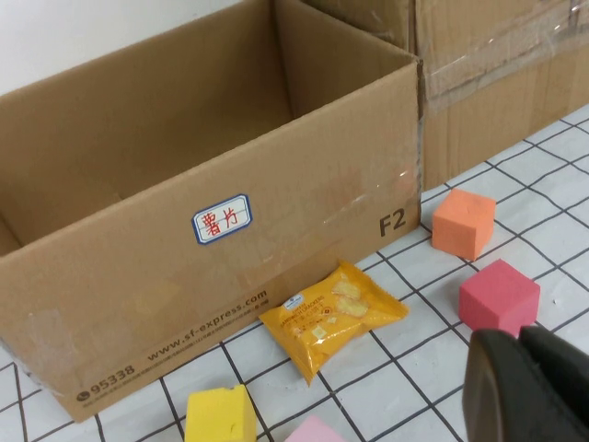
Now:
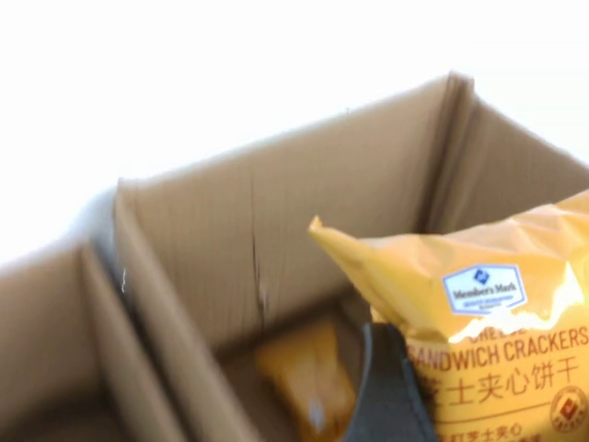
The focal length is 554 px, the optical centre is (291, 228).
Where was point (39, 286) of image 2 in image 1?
[252, 23]
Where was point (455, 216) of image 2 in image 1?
out of view
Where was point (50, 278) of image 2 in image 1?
[258, 17]
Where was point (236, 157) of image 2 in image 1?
out of view
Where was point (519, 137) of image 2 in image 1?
out of view
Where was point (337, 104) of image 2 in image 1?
out of view
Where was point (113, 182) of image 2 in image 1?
out of view
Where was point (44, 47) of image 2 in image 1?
out of view
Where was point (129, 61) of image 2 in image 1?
out of view
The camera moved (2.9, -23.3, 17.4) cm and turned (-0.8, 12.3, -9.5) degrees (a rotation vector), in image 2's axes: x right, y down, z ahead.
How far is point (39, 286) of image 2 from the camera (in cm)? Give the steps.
Same point in image 1: (252, 23)
Lens distortion: small
With the camera's turn undone = (252, 23) rotated by (0.8, -12.3, 9.5) degrees = (166, -7)
Parallax in y = -7 − 286 = -293 px
Pixels from centre = -7 − 228 = -235 px
Depth = (focal length × move down − pixels from centre × move ahead) / parallax = (554 × (-23.3) − (-235) × 17.4) / (-293) = (-12908.2 − (-4089)) / (-293) = -8819.2 / (-293) = 30.1 cm
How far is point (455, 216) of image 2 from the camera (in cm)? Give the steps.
Same point in image 1: out of view, so can't triangulate
Depth ≈ 44.6 cm
